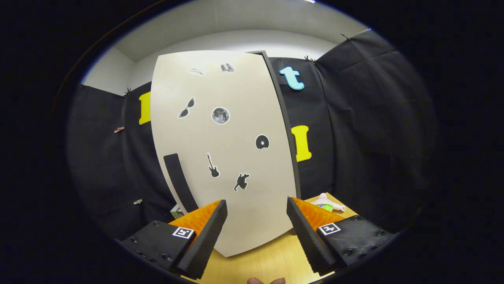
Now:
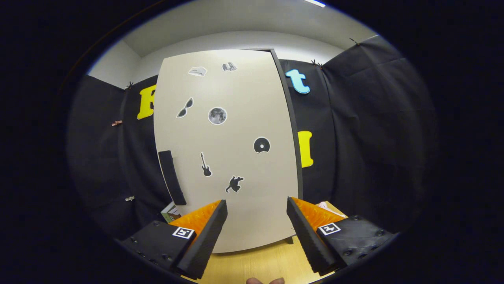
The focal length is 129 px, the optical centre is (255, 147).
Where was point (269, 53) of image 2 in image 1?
[261, 56]
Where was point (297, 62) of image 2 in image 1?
[290, 59]
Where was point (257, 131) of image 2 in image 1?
[257, 129]
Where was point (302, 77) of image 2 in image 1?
[296, 74]
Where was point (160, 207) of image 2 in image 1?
[168, 209]
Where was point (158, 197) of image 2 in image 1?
[166, 198]
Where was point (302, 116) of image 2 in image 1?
[298, 111]
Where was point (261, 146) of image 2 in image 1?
[262, 142]
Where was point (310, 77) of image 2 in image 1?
[304, 73]
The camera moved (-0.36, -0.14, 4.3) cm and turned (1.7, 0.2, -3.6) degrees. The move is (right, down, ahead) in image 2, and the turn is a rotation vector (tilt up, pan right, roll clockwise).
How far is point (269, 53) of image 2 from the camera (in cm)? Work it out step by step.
In image 1: (261, 56)
Lens distortion: too large to triangulate
Depth by eye ≈ 30.1 cm
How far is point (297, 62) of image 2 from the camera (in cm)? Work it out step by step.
In image 1: (290, 59)
Lens distortion: too large to triangulate
Depth by eye ≈ 93.0 cm
